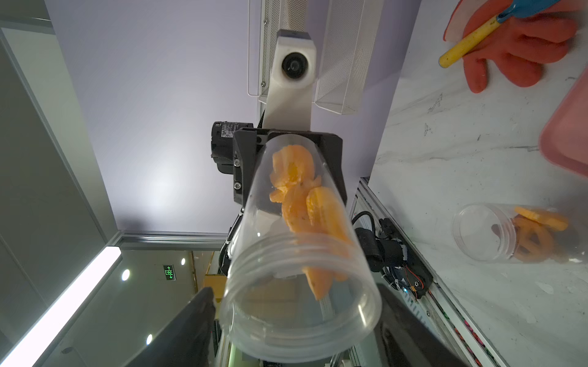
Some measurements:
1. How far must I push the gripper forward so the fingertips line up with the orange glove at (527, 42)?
~27.4 cm
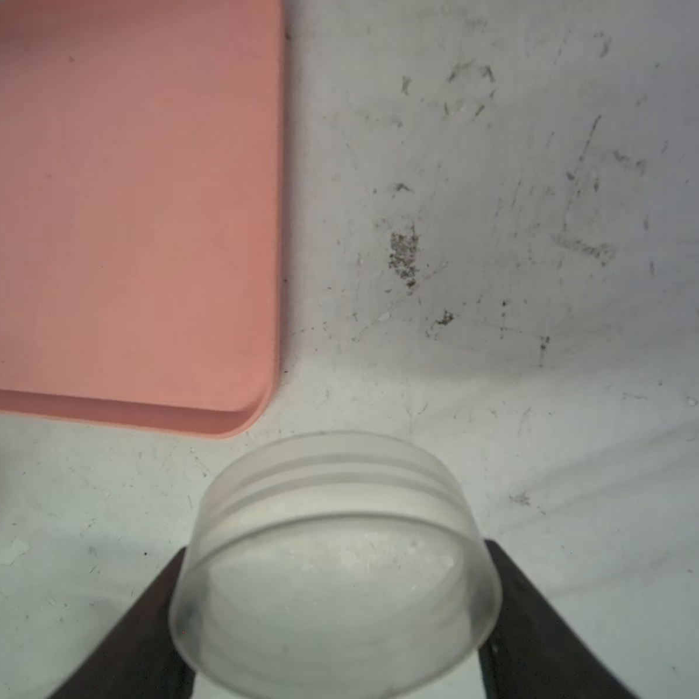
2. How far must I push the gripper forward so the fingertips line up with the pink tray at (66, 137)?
~18.6 cm
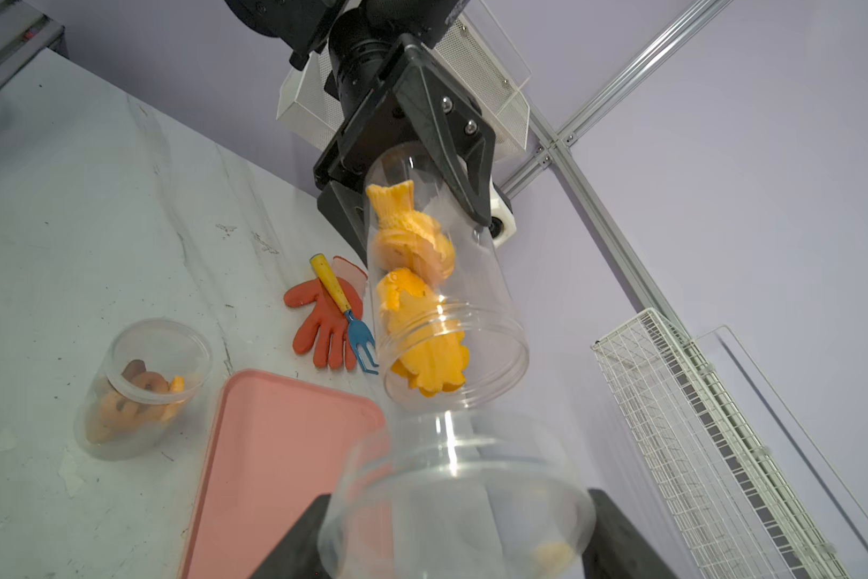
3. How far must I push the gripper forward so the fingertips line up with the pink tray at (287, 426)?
~26.6 cm
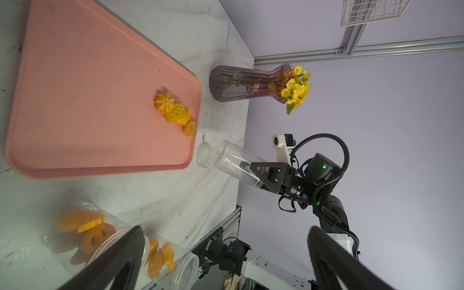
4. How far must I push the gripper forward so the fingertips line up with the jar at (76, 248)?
~5.7 cm
